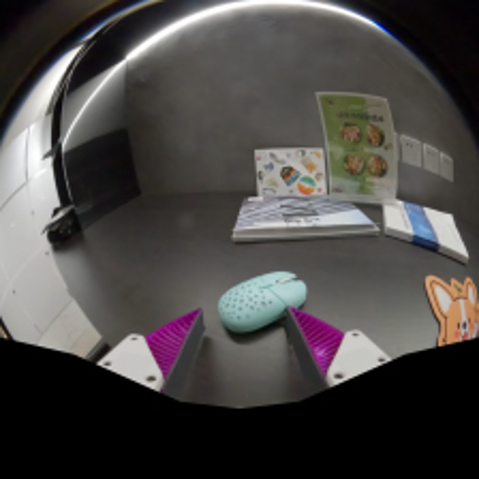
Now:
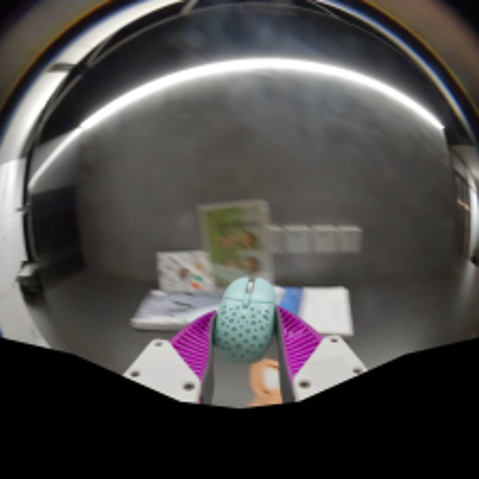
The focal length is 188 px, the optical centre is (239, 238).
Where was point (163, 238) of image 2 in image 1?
[258, 134]
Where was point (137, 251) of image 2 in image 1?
[219, 155]
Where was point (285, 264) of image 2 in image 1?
[401, 176]
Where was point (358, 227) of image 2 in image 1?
[451, 159]
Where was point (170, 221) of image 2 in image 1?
[267, 114]
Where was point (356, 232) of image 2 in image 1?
[451, 162]
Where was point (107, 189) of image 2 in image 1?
[173, 95]
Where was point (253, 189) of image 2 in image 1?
[365, 90]
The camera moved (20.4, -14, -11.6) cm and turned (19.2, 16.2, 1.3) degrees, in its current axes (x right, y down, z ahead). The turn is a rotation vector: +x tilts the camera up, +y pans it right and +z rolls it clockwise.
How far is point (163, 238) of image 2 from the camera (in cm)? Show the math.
Match in image 1: (258, 134)
Lens distortion: too large to triangulate
Estimated depth ≈ 73.2 cm
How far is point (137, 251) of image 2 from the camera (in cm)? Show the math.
Match in image 1: (219, 155)
Lens distortion: too large to triangulate
Estimated depth ≈ 76.7 cm
